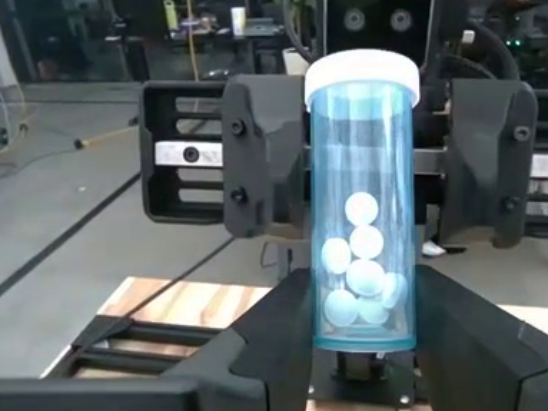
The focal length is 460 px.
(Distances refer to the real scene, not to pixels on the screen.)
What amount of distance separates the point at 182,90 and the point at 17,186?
12.081 feet

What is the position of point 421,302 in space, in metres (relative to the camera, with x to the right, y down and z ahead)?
(0.030, 0.020, 0.091)

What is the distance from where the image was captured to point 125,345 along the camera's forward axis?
0.65m

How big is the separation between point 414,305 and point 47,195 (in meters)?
3.50

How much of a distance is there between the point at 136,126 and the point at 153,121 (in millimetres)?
4460

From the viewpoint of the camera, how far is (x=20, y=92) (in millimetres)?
5041

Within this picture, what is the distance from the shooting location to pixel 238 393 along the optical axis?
0.05 meters

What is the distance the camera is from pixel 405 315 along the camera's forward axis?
9.7 cm

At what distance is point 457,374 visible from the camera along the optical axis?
74mm

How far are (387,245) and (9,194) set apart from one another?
3.69 metres

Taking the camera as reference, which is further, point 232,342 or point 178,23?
point 178,23

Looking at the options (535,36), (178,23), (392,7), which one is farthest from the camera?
(178,23)

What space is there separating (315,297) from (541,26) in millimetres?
1976

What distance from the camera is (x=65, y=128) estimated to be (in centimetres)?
442.3

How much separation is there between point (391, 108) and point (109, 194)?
328.0 cm

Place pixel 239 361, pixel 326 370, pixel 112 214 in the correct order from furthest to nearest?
1. pixel 112 214
2. pixel 326 370
3. pixel 239 361

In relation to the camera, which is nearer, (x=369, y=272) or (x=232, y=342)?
(x=232, y=342)

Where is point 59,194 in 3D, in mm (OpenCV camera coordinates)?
(-1434, -76, 3248)

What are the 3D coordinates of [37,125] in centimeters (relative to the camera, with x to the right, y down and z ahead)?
(-220.6, -75.3, 455.3)

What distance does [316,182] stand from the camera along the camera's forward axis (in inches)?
4.12

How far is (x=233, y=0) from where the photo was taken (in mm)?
4138

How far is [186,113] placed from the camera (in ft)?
0.62

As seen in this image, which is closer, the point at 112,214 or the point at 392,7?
the point at 392,7
